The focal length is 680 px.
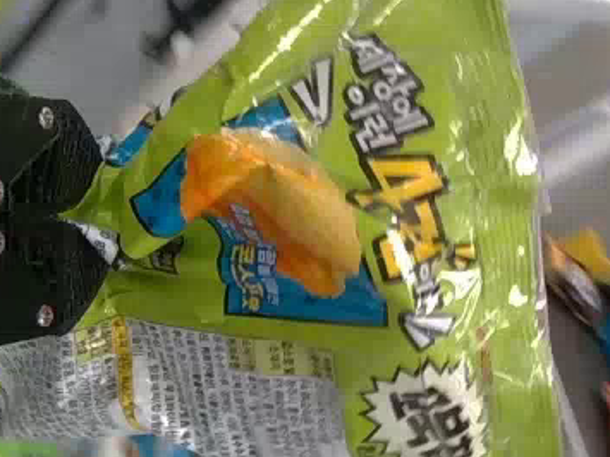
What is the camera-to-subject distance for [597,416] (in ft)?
3.800

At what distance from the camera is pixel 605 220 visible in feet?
5.112

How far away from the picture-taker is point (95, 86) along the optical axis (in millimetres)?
1895

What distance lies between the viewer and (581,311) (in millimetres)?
1351

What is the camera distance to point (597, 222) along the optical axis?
61.92 inches

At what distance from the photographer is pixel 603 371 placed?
1.290m

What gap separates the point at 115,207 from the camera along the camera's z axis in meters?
0.188
